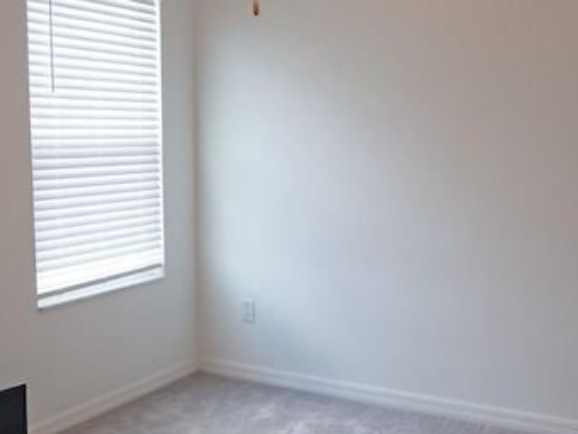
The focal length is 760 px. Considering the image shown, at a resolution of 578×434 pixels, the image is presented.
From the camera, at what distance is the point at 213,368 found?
169 inches

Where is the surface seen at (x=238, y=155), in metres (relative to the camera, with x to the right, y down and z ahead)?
(-0.27, -0.33, 4.09)

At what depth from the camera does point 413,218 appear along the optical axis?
3644mm

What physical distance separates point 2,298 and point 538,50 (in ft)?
8.23

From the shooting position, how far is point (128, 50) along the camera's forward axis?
12.2ft

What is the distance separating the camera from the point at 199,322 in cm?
433

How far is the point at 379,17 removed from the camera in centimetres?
361

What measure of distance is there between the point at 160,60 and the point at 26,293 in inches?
54.4

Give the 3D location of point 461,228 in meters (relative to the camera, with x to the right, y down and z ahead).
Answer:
(0.80, 0.05, 3.54)

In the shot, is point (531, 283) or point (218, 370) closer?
point (531, 283)

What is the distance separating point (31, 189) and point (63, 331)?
67cm

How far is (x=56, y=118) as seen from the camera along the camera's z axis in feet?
11.1

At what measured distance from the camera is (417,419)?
11.9 feet

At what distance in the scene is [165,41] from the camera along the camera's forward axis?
12.9 feet

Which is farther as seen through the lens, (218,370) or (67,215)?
(218,370)

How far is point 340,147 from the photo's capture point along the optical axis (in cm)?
378

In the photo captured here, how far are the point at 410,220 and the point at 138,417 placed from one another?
5.24 feet

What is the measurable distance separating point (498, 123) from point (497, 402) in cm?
129

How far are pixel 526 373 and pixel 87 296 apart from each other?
80.9 inches

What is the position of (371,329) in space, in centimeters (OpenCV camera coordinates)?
(41, 56, 382)
